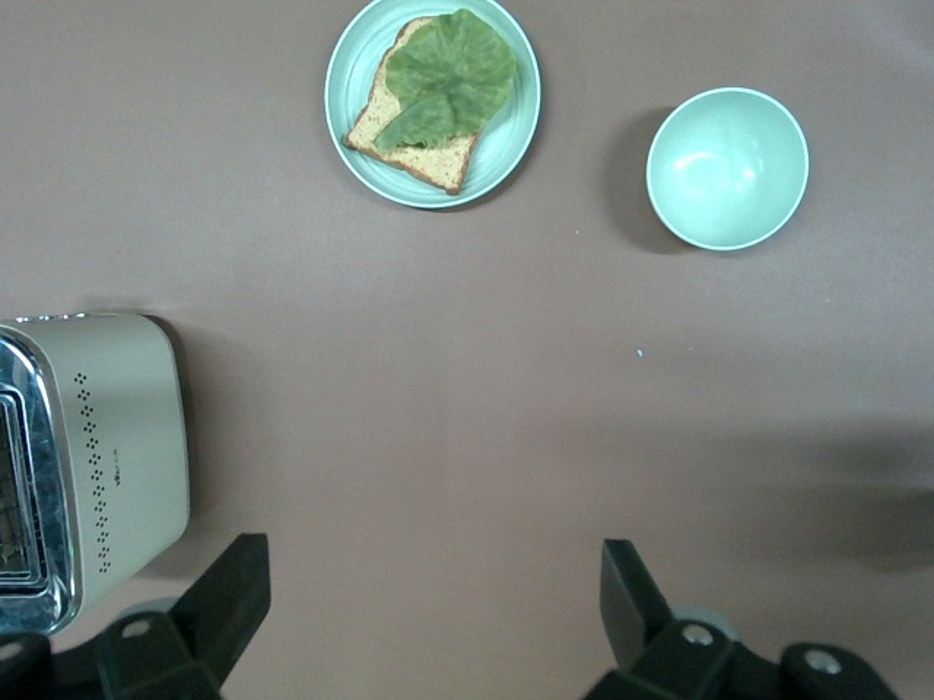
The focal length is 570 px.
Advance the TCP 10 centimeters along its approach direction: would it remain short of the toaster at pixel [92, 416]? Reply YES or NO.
YES
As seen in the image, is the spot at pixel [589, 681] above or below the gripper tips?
below
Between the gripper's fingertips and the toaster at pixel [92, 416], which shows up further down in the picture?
the gripper's fingertips
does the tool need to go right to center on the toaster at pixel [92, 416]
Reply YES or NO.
NO
